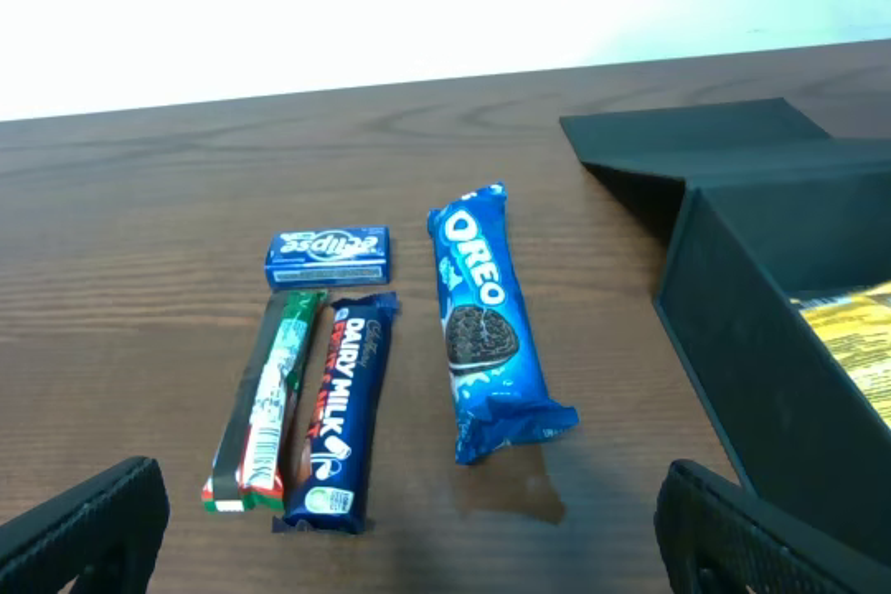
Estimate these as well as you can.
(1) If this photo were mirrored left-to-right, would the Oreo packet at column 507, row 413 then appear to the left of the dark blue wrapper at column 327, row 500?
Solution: yes
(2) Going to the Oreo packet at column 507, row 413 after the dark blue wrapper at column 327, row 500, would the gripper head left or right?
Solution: right
